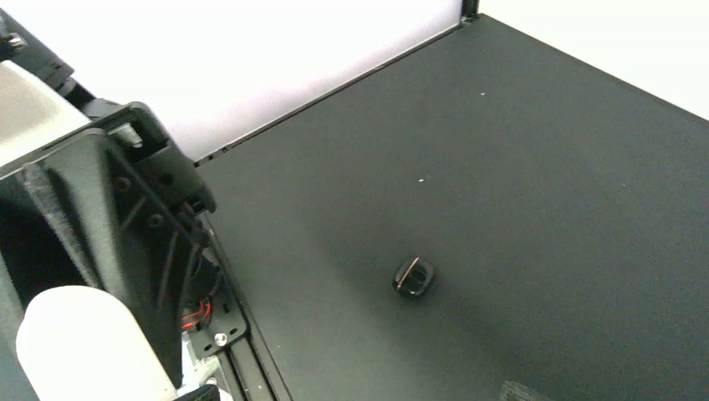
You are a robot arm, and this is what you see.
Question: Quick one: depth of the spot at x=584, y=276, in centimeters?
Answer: ~43.7 cm

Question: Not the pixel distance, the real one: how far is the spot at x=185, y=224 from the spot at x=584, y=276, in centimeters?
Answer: ~45.8 cm

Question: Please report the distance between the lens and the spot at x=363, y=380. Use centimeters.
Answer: ~40.7 cm

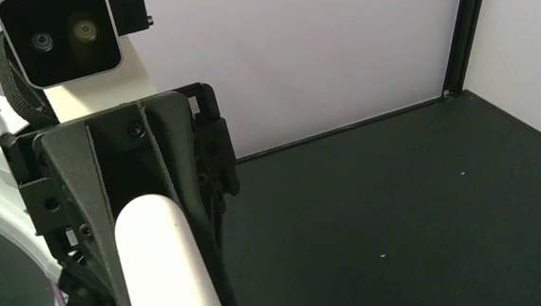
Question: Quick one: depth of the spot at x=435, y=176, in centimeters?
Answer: ~69.8 cm

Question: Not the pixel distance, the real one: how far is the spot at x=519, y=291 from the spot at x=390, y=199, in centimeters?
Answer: ~20.1 cm

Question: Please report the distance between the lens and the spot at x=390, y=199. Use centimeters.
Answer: ~66.4 cm

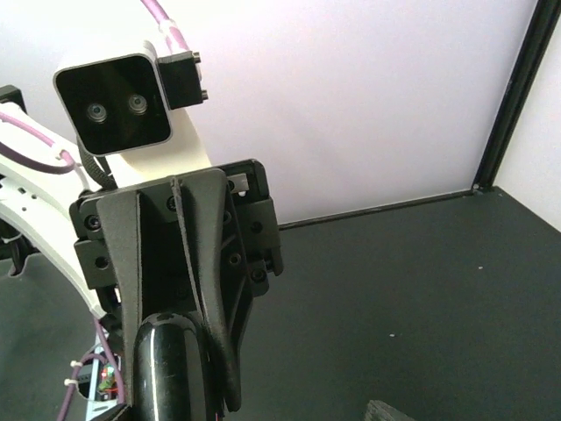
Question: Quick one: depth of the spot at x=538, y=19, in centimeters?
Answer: ~72.6 cm

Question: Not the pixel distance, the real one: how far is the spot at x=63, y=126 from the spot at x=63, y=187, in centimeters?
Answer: ~29.3 cm

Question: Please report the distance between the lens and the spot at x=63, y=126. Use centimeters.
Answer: ~59.4 cm

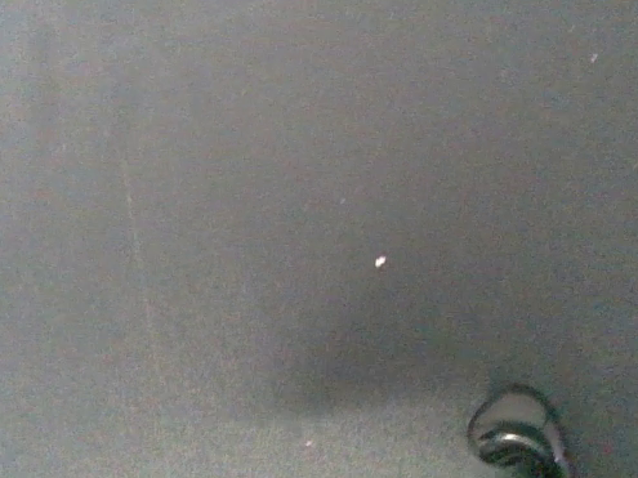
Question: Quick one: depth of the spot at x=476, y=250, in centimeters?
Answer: ~13.0 cm

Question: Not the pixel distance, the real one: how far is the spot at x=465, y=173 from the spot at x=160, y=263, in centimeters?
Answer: ~8.7 cm

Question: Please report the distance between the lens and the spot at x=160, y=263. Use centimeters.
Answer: ~16.0 cm

